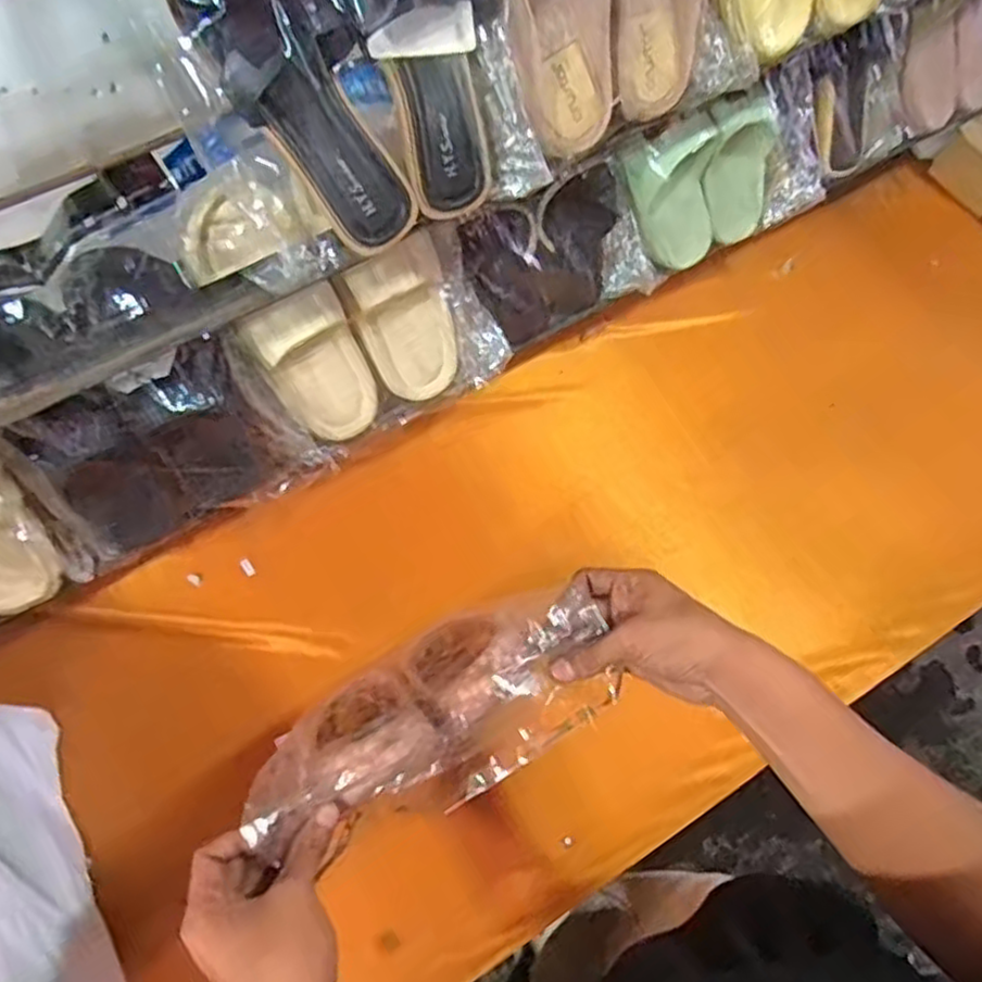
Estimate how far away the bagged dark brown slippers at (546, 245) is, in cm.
81.6
